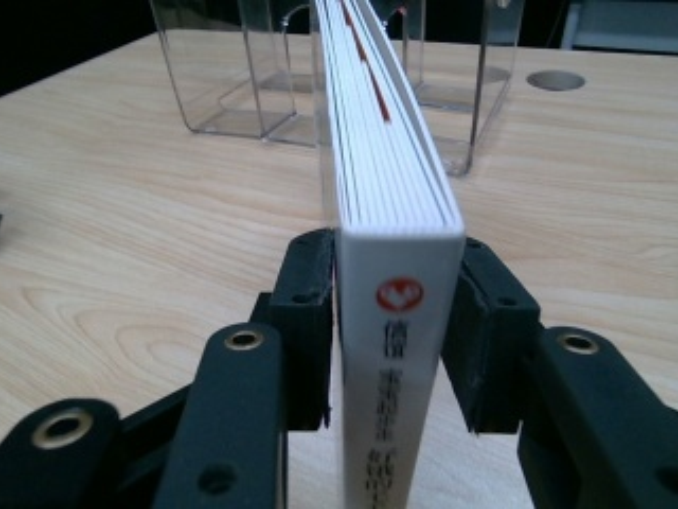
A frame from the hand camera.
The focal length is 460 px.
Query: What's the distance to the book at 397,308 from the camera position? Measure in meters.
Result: 0.07
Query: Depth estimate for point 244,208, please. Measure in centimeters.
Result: 30
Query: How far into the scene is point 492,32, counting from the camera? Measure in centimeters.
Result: 25
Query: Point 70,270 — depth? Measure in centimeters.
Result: 27
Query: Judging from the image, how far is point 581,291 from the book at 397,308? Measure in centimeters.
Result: 18
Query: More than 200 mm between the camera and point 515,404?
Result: No
